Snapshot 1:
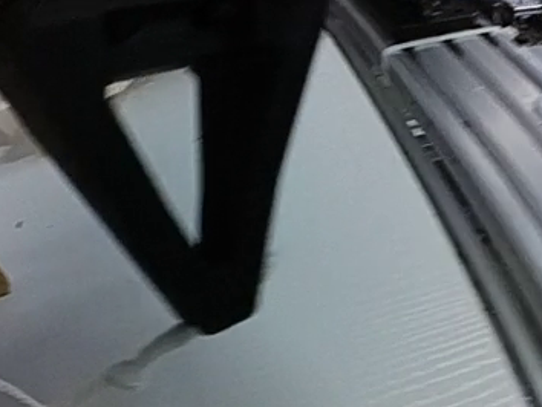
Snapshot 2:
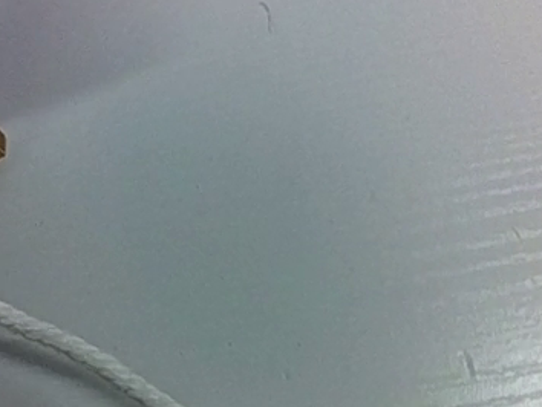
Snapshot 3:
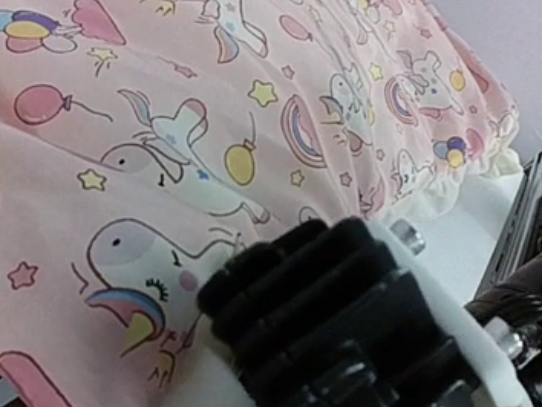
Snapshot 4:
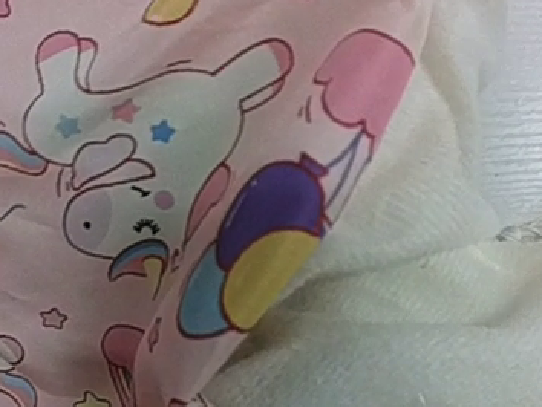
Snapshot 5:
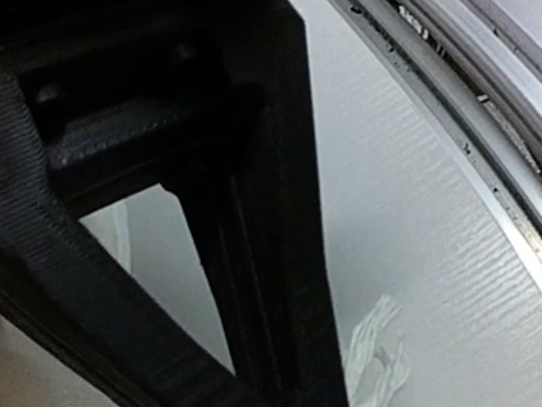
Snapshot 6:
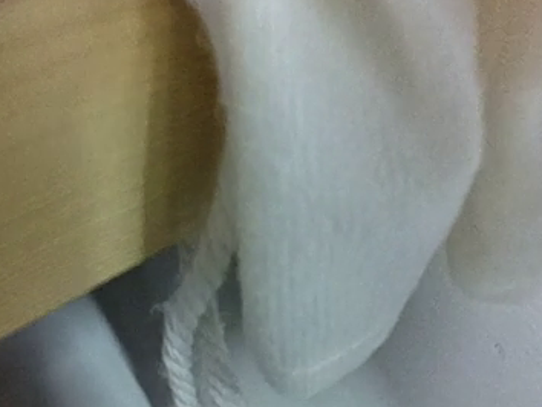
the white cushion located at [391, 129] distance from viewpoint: 53 millimeters
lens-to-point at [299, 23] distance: 45 millimeters
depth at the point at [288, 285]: 61 millimeters
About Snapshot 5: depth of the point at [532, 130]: 166 millimeters
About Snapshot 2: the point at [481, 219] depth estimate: 117 millimeters
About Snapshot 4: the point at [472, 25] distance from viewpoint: 181 millimeters
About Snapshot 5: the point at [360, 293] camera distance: 178 millimeters
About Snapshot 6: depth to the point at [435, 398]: 119 millimeters
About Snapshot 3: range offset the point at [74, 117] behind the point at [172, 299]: 32 millimeters
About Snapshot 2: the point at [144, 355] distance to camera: 120 millimeters
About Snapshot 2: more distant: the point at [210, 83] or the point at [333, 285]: The point at [210, 83]
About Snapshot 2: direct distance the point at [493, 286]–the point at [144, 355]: 84 millimeters
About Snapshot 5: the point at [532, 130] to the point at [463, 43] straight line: 44 millimeters
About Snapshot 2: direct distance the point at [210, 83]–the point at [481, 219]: 89 millimeters
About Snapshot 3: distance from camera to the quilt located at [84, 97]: 159 millimeters
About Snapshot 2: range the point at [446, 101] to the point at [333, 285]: 59 millimeters
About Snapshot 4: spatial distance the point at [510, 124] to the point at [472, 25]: 41 millimeters
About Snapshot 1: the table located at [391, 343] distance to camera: 198 millimeters
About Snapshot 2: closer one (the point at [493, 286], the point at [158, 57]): The point at [493, 286]
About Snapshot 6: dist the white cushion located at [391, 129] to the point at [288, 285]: 22 millimeters
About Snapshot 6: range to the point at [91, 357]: 118 millimeters
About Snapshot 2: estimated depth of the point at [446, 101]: 134 millimeters
